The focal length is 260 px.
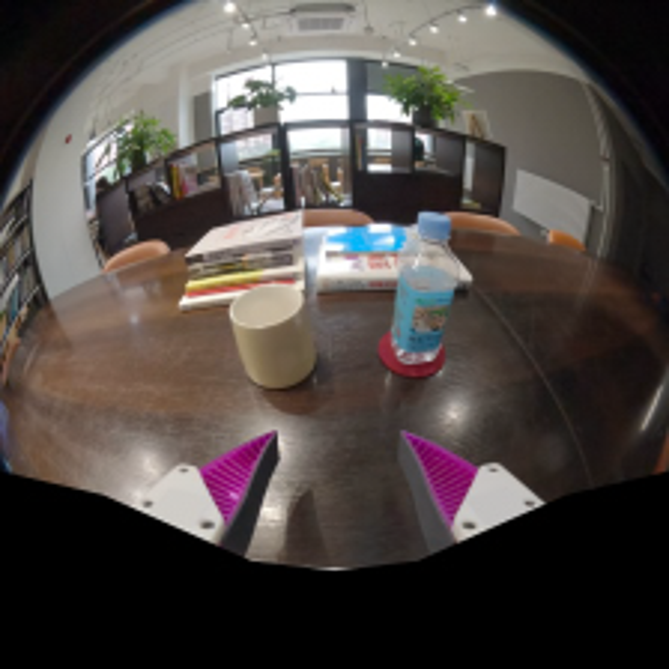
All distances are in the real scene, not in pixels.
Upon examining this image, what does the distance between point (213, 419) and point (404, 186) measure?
5.261 ft

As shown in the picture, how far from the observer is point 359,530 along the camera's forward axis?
0.564 feet

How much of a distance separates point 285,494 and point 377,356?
198 mm

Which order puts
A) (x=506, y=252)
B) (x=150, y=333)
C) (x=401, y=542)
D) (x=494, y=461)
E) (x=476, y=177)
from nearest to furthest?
1. (x=401, y=542)
2. (x=494, y=461)
3. (x=150, y=333)
4. (x=506, y=252)
5. (x=476, y=177)

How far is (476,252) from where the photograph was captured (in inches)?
23.20

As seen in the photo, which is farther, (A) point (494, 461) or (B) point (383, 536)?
(A) point (494, 461)

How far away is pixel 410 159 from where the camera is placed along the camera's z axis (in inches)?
50.06

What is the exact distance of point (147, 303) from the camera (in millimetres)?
473

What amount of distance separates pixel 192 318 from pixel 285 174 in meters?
1.202

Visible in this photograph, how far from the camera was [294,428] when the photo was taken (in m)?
0.255

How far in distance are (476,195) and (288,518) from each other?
236.1 cm

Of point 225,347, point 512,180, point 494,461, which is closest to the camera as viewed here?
point 494,461

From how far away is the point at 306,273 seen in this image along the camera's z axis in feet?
1.673

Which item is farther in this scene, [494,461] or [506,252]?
[506,252]

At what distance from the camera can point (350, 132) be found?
113.8cm

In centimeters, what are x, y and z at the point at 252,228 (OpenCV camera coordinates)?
(-18.5, -23.5, 53.1)

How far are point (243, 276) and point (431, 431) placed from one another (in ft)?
1.279

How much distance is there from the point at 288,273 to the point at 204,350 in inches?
7.65

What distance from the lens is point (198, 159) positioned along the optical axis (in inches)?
160.85

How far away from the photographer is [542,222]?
2.475 m

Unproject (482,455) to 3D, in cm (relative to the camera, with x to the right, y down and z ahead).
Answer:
(14.9, 12.3, 21.2)

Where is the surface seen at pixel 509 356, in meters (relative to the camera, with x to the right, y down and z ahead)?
(0.248, 0.033, 0.311)

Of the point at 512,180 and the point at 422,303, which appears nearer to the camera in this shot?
the point at 422,303
